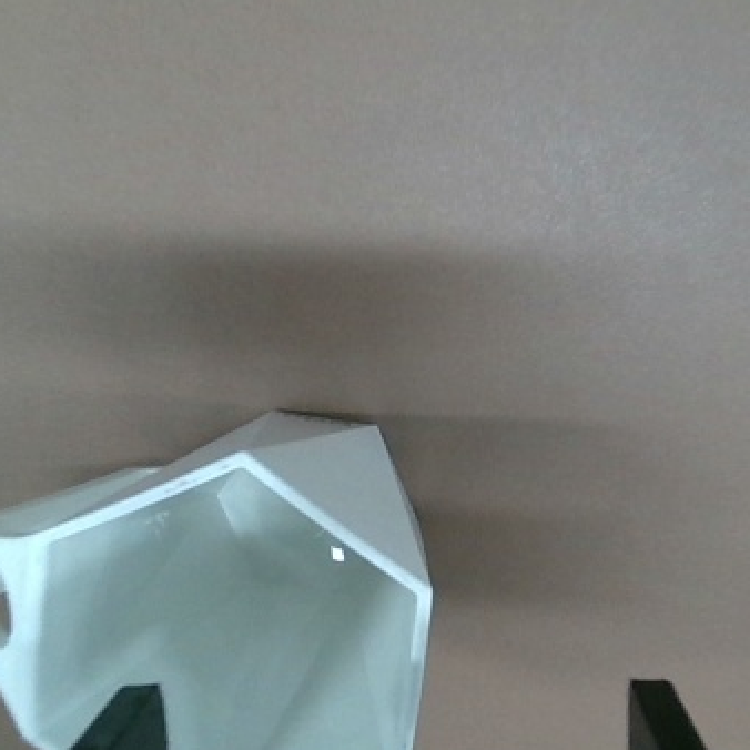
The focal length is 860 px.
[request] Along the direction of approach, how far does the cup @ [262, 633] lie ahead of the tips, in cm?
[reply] ~6.7 centimeters
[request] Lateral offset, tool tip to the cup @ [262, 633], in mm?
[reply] left 40 millimeters
